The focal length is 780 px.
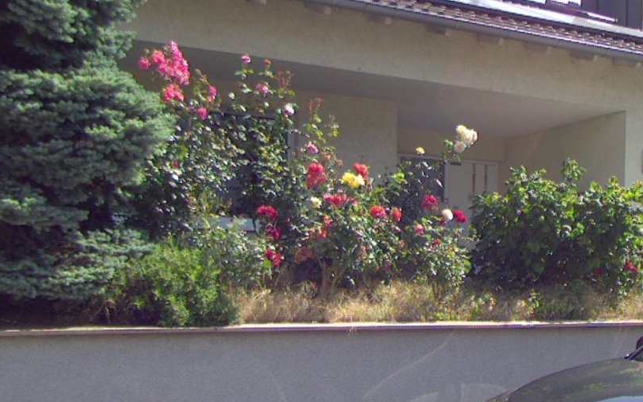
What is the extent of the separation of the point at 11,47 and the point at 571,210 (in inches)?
210

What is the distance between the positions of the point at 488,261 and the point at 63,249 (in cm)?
444

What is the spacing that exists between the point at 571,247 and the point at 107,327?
4764 millimetres

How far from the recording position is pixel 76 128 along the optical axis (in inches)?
199

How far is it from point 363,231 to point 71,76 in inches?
108

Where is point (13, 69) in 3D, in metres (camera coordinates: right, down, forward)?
(-2.02, -0.81, 5.46)

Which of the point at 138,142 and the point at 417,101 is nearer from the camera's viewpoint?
the point at 138,142

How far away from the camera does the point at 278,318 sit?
6.15 m

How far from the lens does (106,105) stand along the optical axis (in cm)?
530

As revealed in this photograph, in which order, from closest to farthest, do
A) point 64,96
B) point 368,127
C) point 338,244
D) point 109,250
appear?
point 64,96 < point 109,250 < point 338,244 < point 368,127

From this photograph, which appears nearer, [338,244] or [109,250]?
[109,250]

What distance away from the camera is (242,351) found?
5.63 meters

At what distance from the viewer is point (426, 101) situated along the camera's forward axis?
1062 centimetres

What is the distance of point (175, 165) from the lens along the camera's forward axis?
6795 mm

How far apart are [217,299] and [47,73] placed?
1852mm

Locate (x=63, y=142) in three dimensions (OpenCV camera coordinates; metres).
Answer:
(-1.61, -0.34, 5.11)

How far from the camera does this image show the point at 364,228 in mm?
6860

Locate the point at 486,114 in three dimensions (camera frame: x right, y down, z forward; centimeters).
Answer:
(239, -119, 1128)

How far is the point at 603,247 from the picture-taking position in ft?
25.4

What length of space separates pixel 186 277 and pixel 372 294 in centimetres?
195

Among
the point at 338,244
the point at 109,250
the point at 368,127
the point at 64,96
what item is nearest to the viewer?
the point at 64,96

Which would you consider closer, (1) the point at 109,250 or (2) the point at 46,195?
(2) the point at 46,195

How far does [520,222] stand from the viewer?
7825 mm
